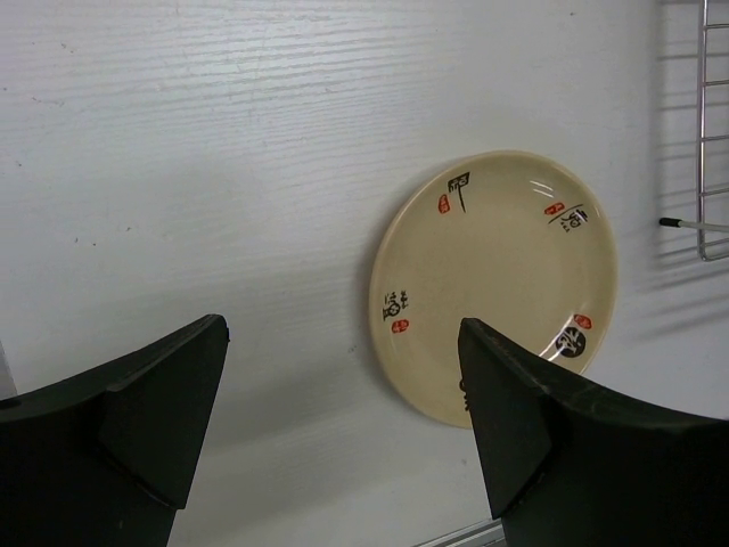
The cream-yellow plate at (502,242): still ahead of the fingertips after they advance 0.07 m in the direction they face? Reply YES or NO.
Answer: YES
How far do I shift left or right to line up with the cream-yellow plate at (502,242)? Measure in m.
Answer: Measured sideways from the fingers, the position of the cream-yellow plate at (502,242) is 0.087 m to the right.
